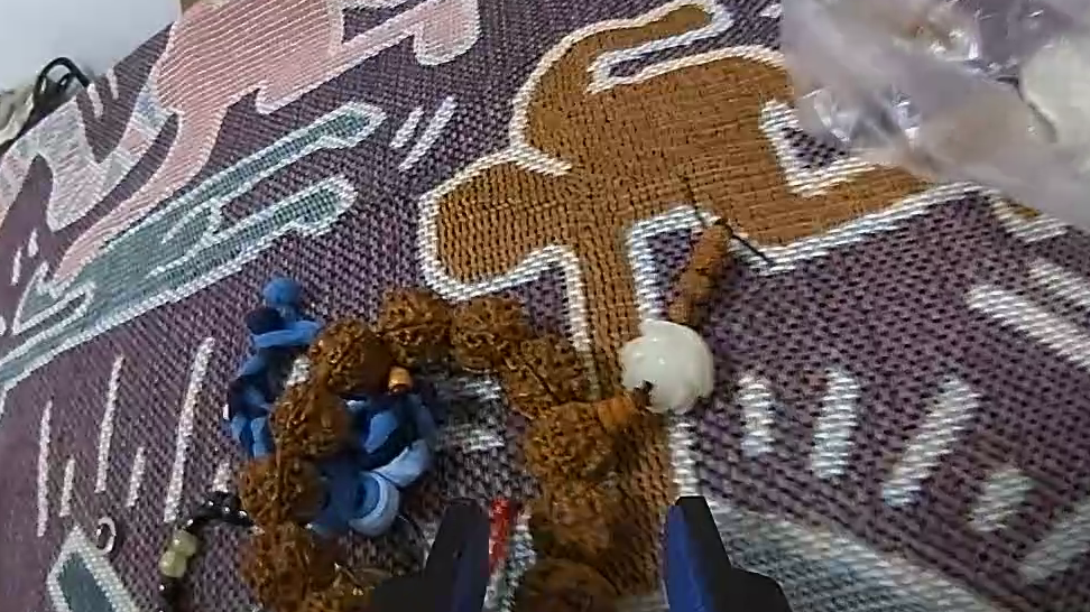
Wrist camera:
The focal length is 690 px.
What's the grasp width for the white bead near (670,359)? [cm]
2.1 centimetres or so.

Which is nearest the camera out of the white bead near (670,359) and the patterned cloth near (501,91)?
The white bead is closest.

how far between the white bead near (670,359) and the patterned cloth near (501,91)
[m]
About 0.121 metres.

